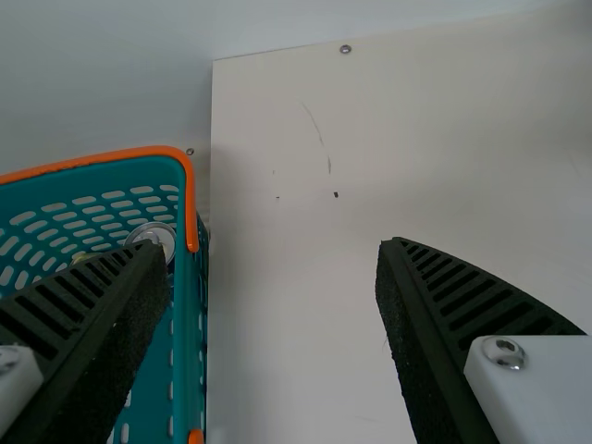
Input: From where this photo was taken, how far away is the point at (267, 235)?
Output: Depth: 13.6 inches.
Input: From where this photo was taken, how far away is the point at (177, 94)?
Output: Depth: 19.8 inches.
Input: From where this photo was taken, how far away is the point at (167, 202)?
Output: Depth: 16.1 inches.
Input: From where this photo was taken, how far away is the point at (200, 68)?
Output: Depth: 18.5 inches.
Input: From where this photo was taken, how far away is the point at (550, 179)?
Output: Depth: 13.3 inches.
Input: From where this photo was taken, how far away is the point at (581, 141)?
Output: Depth: 13.9 inches.
